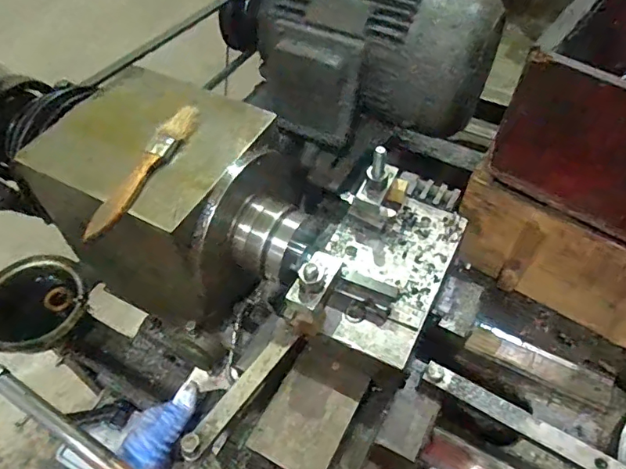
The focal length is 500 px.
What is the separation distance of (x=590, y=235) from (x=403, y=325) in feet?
0.879

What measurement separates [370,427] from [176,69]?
22.30 inches

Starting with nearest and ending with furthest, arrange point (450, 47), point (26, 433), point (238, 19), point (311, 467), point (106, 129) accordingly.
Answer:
point (311, 467)
point (106, 129)
point (450, 47)
point (238, 19)
point (26, 433)

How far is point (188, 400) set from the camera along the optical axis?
0.460m

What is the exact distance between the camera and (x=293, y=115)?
671 millimetres

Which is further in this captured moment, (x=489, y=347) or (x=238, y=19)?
(x=238, y=19)

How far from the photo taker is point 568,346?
626 mm

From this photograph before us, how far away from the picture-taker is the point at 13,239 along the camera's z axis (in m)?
1.340

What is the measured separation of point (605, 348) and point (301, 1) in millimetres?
591

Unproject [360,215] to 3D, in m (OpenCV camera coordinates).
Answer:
(0.047, -0.019, 0.499)

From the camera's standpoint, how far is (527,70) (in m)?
0.472

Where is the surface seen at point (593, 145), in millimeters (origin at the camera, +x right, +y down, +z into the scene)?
(267, -85, 479)

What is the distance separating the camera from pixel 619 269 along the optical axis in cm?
55.5

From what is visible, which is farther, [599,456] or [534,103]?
[534,103]

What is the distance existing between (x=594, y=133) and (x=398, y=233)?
0.204 meters

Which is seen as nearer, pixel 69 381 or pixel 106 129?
pixel 106 129

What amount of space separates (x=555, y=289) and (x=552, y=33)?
311 mm

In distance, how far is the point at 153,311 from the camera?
600 millimetres

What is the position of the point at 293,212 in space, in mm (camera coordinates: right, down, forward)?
(-18, -20, 447)

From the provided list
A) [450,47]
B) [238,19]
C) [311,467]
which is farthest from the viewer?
[238,19]

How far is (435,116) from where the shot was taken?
653mm

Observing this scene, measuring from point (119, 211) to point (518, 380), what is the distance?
0.407 m

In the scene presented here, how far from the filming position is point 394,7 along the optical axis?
1.986ft
